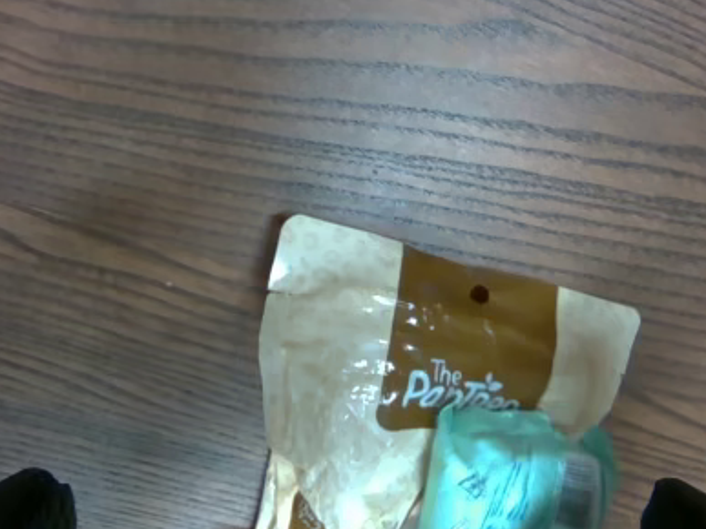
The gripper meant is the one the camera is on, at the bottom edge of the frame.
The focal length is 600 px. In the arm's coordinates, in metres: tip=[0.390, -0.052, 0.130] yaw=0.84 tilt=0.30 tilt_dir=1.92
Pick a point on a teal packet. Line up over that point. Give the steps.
Teal packet: at (522, 484)
Spot straight below the gripper: (303, 335)
Gap right in the image: about 0.074 m
Gap up in the image: about -0.049 m
Image right, in the arm's axes = (cos(yaw), sin(yaw)) = (cos(0.84), sin(0.84)) = (0.667, 0.745)
Image up, in the arm's axes = (-sin(yaw), cos(yaw)) = (-0.745, 0.667)
Move = gap right * image right + gap up * image up = 0.074 * (0.667, 0.745) + (-0.049) * (-0.745, 0.667) = (0.086, 0.022) m
New position = tip + move = (0.390, -0.052) + (0.086, 0.022) = (0.476, -0.030) m
Distance to move = sqrt(0.086^2 + 0.022^2) = 0.089 m
Lined up before the move (within 0.02 m)? 0.089 >= 0.02, so no
